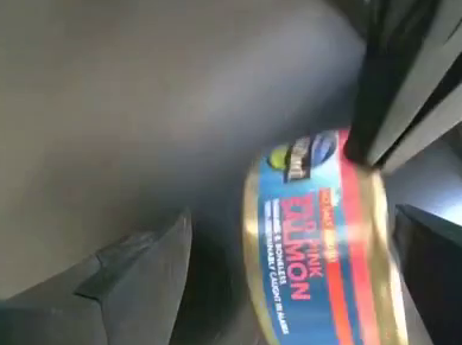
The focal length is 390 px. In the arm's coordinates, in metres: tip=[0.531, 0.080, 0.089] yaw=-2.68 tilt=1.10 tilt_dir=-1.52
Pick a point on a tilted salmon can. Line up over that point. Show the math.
Tilted salmon can: pixel (330, 251)
Spot straight below the gripper: (297, 222)
Gap right in the picture ≈ 0.006 m
Gap up in the picture ≈ -0.008 m
Picture right, in the arm's axes = (cos(yaw), sin(yaw)) = (cos(-2.68), sin(-2.68)) = (-0.895, -0.445)
Picture up, in the arm's axes = (-sin(yaw), cos(yaw)) = (0.445, -0.895)
Move = gap right × picture right + gap up × picture up = 0.006 × (-0.895, -0.445) + (-0.008) × (0.445, -0.895) = (-0.009, 0.004) m
New position = tip + move = (0.531, 0.080) + (-0.009, 0.004) = (0.522, 0.084) m
Distance to move = √((-0.009)² + 0.004²) = 0.010 m
Lined up to begin with (within 0.02 m)? 0.010 < 0.02, so yes
